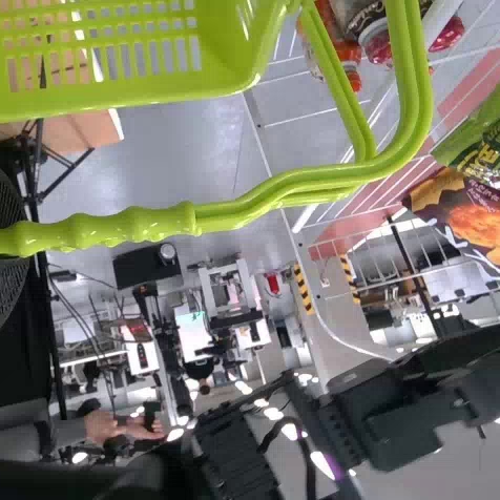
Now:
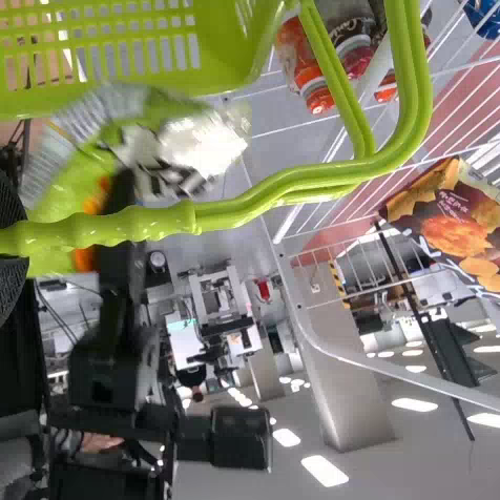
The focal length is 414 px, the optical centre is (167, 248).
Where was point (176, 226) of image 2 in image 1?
moved
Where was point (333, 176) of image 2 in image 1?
moved
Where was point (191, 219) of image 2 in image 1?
moved
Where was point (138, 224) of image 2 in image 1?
moved
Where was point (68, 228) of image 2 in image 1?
moved
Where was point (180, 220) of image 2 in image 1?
moved
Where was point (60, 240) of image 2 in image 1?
moved
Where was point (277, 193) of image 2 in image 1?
moved
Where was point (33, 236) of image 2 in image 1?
moved
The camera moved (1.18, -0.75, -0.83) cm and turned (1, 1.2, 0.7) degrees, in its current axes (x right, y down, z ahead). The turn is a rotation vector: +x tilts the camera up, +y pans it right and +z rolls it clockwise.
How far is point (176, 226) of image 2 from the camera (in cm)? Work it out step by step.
Same point in image 1: it moved, so can't triangulate
Depth by eye: about 15.5 cm
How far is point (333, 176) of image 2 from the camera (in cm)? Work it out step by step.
Same point in image 1: it moved, so can't triangulate
Depth by eye: about 16.2 cm
